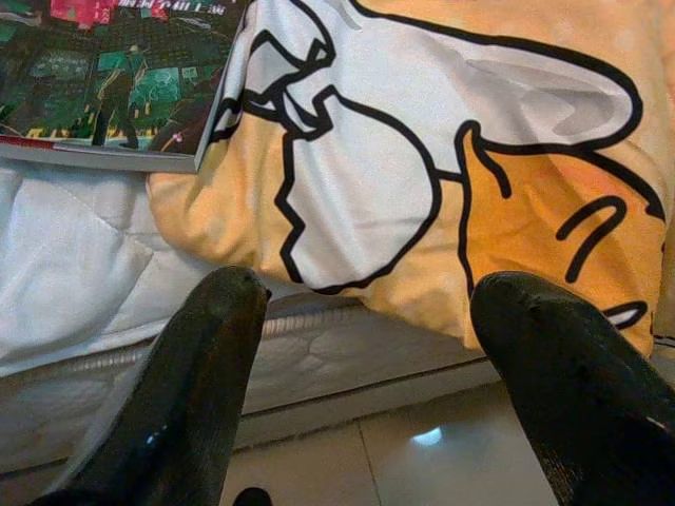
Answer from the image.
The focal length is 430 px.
The distance from the camera to the blanket located at x=423, y=190 comes out to 23.9 centimeters.
Comparing pixel x=191, y=356 with pixel x=110, y=298, the object at greater depth is pixel x=110, y=298.
A straight line from the blanket located at x=423, y=190 to pixel x=110, y=298 would be 18.3 centimeters long.
The distance from the camera to pixel x=160, y=343 comes out to 6.8 centimeters.
